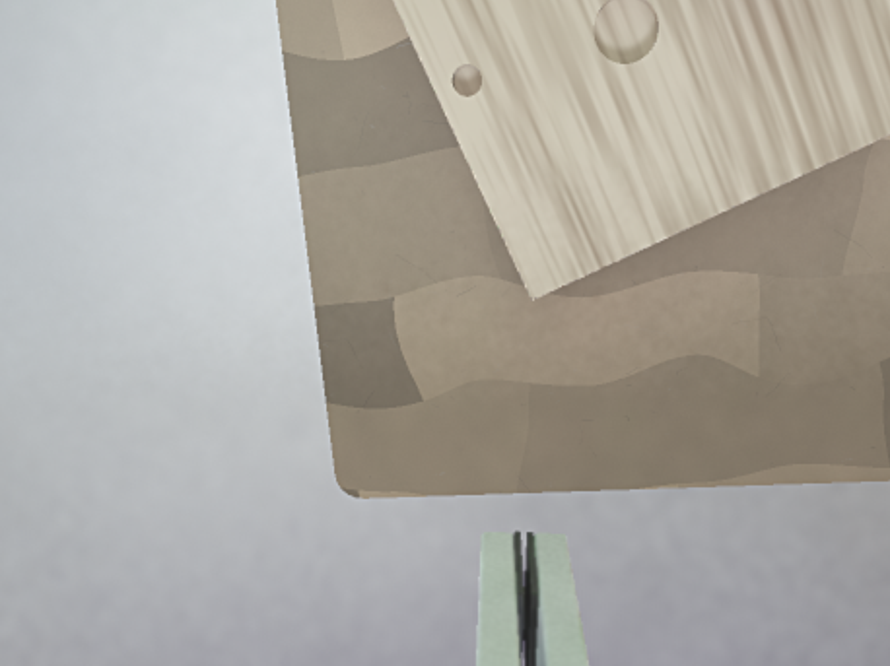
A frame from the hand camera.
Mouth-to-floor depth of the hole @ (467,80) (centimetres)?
0.6 centimeters
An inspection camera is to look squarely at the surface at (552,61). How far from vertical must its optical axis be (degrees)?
0°
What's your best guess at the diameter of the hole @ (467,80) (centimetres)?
1.1 centimeters
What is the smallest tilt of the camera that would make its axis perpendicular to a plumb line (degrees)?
77°
